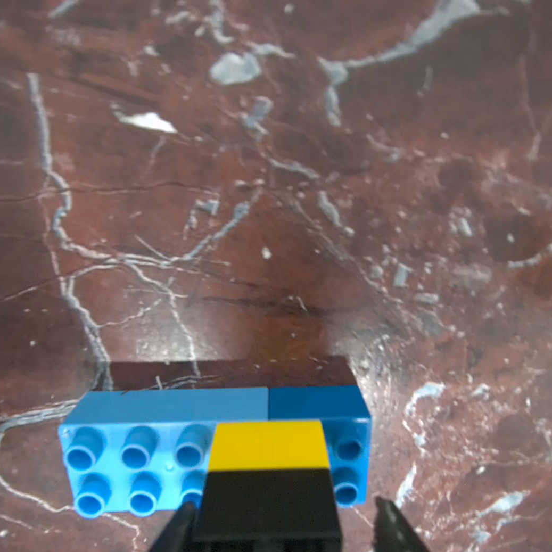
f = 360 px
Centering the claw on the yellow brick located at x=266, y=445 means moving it 5 mm left and 21 mm up.
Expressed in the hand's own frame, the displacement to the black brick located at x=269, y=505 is 4 mm left, 20 mm up and 12 mm back.
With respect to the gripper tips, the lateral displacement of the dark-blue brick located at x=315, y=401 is 9 mm right.
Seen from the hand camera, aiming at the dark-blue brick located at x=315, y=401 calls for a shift up.
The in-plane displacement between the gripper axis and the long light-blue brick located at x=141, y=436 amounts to 44 mm left and 9 mm up.
